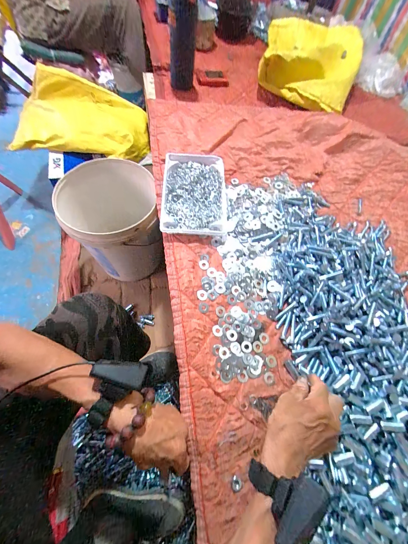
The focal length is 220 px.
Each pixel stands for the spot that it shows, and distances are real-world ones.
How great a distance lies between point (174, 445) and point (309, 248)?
43.4 cm

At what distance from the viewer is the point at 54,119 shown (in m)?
0.75

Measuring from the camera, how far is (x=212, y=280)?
48.8cm

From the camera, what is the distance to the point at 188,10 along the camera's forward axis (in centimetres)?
63.5

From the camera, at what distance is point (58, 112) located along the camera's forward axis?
73.1 cm

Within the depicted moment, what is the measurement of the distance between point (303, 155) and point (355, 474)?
0.72 metres

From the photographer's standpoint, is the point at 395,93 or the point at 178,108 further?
the point at 395,93

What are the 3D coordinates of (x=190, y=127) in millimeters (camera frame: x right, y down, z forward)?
(-38, -407, 635)

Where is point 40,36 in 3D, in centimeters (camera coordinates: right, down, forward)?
(-57.7, -83.0, 79.2)

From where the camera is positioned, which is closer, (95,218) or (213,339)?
(213,339)

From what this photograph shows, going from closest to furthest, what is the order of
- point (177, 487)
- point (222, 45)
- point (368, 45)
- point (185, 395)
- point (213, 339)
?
point (185, 395) → point (213, 339) → point (177, 487) → point (222, 45) → point (368, 45)

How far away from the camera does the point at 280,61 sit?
620 mm

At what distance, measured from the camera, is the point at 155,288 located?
0.95 meters

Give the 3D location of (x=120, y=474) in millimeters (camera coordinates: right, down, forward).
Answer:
(-232, 562, 625)

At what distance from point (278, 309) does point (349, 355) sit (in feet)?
0.47

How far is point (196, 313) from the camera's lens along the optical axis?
0.45 m

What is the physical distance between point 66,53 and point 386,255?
1.26m

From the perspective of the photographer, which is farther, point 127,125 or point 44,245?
point 44,245

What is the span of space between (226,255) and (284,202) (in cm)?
20.3

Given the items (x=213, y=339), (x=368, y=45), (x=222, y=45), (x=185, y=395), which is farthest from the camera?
(x=368, y=45)

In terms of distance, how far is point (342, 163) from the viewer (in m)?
0.64

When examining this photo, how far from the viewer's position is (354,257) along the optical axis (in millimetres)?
501

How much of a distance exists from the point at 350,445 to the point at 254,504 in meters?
0.20
